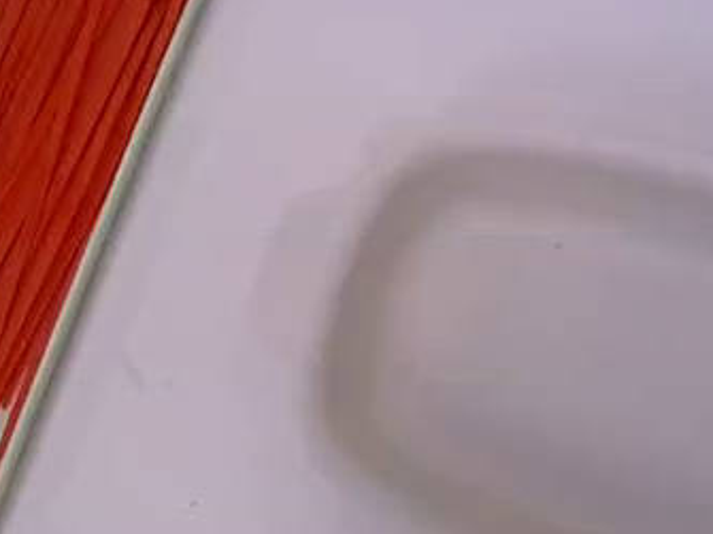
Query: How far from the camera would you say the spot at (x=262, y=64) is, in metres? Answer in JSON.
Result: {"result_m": 0.360}
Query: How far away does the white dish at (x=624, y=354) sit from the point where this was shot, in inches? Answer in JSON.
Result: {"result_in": 12.3}
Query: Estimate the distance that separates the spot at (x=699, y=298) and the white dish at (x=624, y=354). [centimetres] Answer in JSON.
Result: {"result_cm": 3.2}
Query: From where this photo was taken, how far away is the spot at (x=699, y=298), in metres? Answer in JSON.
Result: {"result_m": 0.313}
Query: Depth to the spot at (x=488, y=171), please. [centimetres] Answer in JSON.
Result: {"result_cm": 33.5}
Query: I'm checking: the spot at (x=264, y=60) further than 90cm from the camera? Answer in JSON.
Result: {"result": false}
